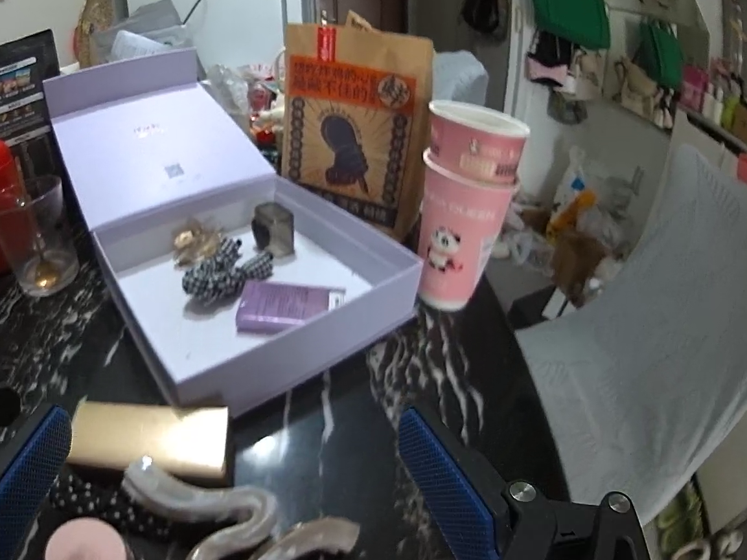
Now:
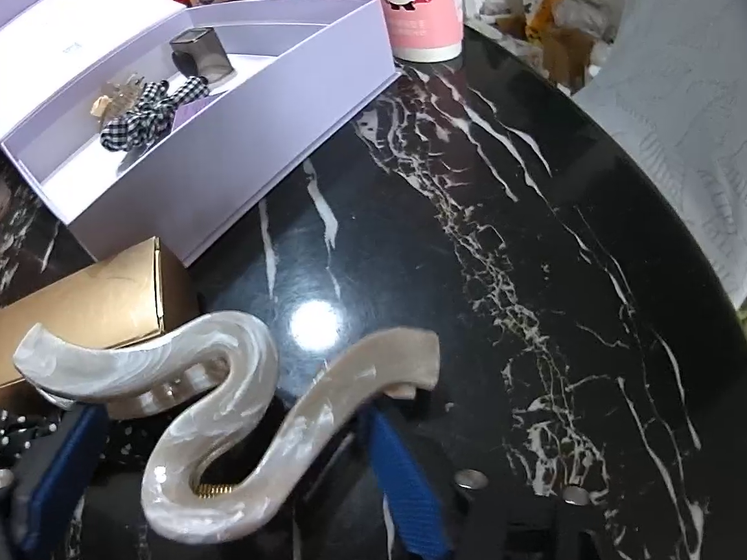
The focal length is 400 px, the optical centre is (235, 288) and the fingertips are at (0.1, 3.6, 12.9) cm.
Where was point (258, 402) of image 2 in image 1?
[261, 535]
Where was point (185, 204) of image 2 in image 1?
[243, 386]
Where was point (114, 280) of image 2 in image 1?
[192, 428]
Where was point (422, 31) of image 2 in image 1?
[443, 288]
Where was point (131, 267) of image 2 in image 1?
[205, 425]
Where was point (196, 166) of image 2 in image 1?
[260, 367]
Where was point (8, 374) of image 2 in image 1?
[92, 458]
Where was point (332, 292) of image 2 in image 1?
[316, 472]
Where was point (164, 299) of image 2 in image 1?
[225, 459]
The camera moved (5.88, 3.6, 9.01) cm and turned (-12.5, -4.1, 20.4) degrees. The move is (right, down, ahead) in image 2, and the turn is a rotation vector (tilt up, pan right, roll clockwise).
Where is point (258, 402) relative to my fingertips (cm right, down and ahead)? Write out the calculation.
Match in image 1: (261, 535)
Lens distortion: too large to triangulate
Estimated depth ≈ 9.9 cm
Right of the camera = (x - centre x) × depth / focal length = (258 - 235) × 9.9 / 400 = 0.6 cm
Down from the camera = (y - centre y) × depth / focal length = (402 - 288) × 9.9 / 400 = 2.8 cm
From the fingertips = (right, down, depth) - fingertips = (0.6, 2.8, 9.9) - (0.1, 3.6, 12.9) = (0.5, -0.8, -3.0) cm
Would the fingertips close on that exact spot? maybe
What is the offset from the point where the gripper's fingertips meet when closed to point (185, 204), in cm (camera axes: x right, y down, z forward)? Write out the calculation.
Match in image 1: (243, 386)
Lens distortion: small
Without the rotation = (243, 386) rotated by (12.5, 4.1, -20.4) degrees = (288, 285)
Disparity in x = 288 - 185 = 103 px
Pixels from centre = 288 - 235 = 53 px
Depth = (focal length × move right - pixels from centre × move ahead) / disparity = (400 × 5.88 - 53 × 9.01) / 103 = (2352 - 477.53) / 103 = 1874.47 / 103 = 18.2 cm
Right of the camera = (x - centre x) × depth / focal length = (185 - 235) × 18.2 / 400 = -2.3 cm
Down from the camera = (y - centre y) × depth / focal length = (204 - 288) × 18.2 / 400 = -3.8 cm
From the fingertips = (right, down, depth) - fingertips = (-2.3, -3.8, 18.2) - (0.1, 3.6, 12.9) = (-2.4, -7.4, 5.3) cm
Would the fingertips close on that exact spot? no
